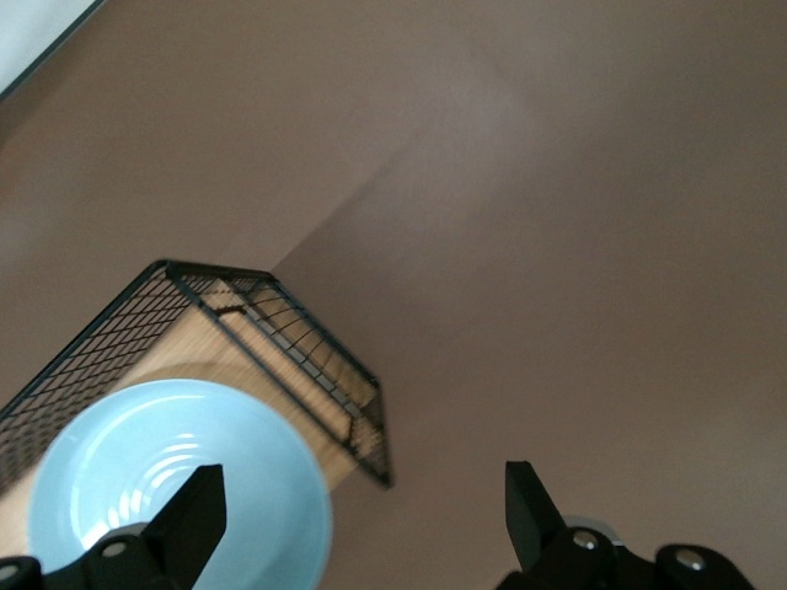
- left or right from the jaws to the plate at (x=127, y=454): left
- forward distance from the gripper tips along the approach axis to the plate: 0.14 metres
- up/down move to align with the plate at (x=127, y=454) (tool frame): down 0.06 metres
